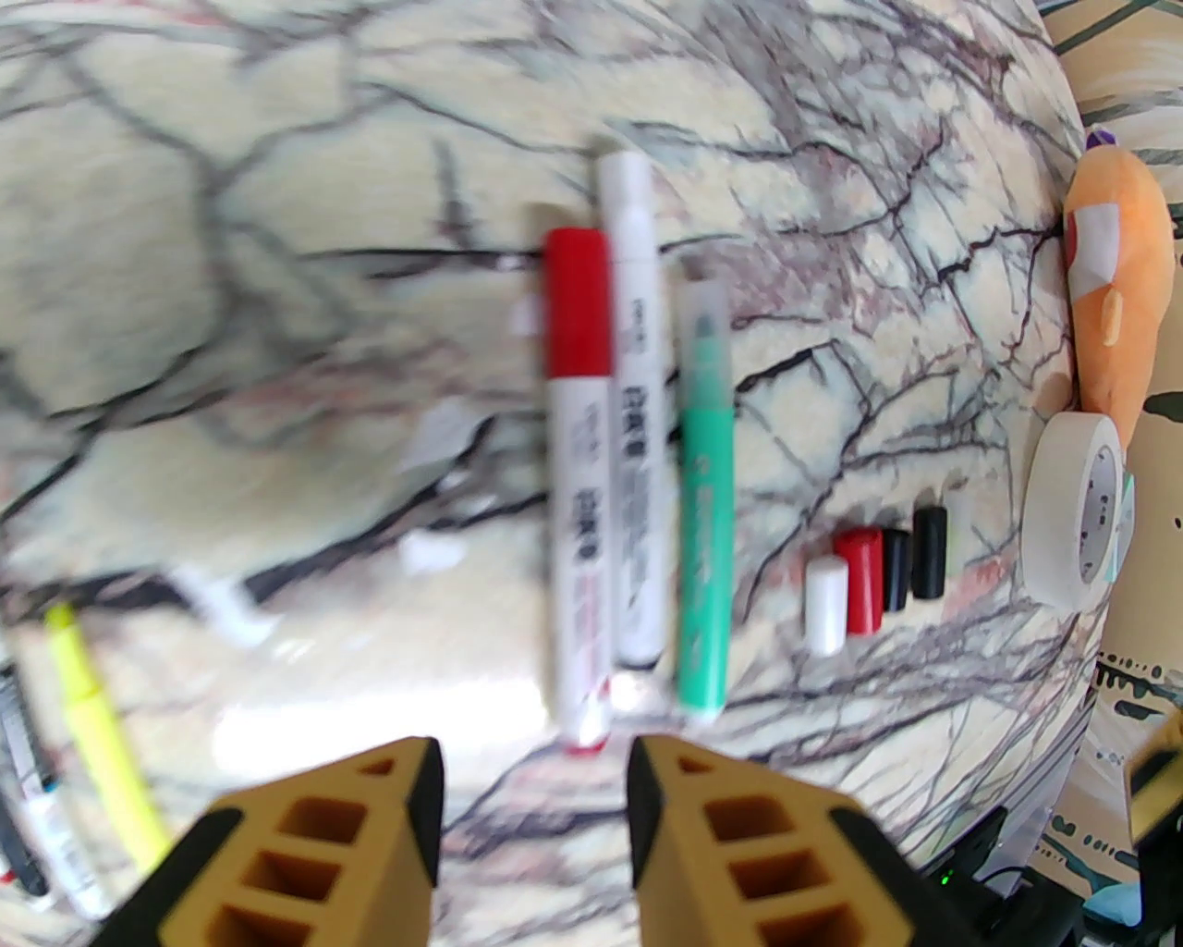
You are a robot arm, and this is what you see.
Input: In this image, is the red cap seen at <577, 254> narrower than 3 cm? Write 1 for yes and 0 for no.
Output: 1
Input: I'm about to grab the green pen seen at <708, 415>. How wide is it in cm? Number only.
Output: 1.5
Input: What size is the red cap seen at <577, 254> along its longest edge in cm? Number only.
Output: 3.7
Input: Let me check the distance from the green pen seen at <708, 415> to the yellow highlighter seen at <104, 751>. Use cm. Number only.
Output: 19.4
